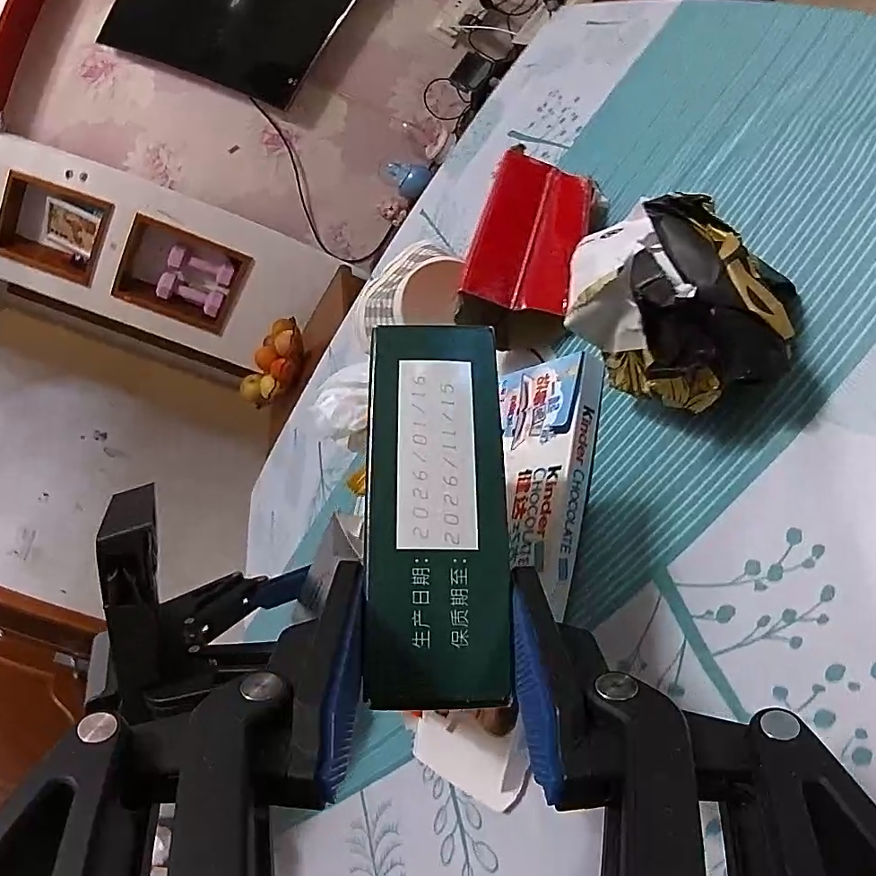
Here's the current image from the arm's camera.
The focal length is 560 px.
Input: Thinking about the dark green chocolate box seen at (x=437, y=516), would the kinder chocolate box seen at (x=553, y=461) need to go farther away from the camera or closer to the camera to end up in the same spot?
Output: Closer
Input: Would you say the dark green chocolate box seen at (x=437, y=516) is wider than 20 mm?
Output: Yes
